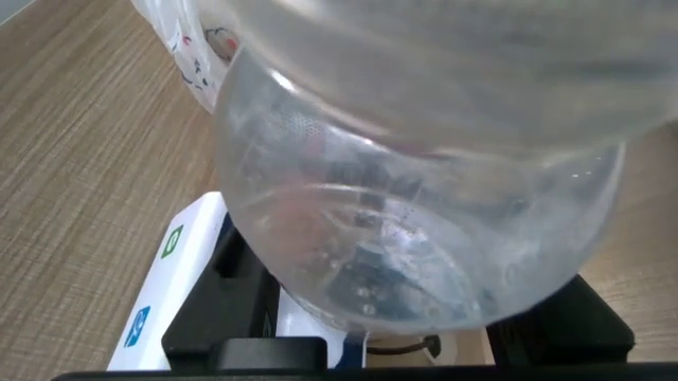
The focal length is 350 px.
Operator: Let me know the depth of the spot at (x=43, y=90). I need it in metres. A rough figure will do. Number only.
Robot: 0.20
Operator: So how far away from us is the spot at (x=197, y=135) in this picture? I need it in metres. A rough figure will do. Number only.
Robot: 0.26
Operator: distance camera the spot at (x=128, y=300)
I need it in metres. A rough figure will do. Number only.
Robot: 0.19
Operator: what depth is the spot at (x=117, y=39) at
I need it in metres. A rough figure will do. Number only.
Robot: 0.25
Operator: distance camera the spot at (x=29, y=312)
I need it in metres. A rough figure will do. Number only.
Robot: 0.16
Operator: Give the depth of the spot at (x=132, y=155) relative to the camera. I need it in metres. A rough figure will do. Number only.
Robot: 0.22
Operator: Give the depth of the spot at (x=179, y=103) relative to the camera. I need it in metres. A rough figure will do. Number only.
Robot: 0.26
Operator: Can you estimate how far the spot at (x=29, y=312) is from the spot at (x=197, y=135)? I need it in metres. A rough figure will do. Number only.
Robot: 0.15
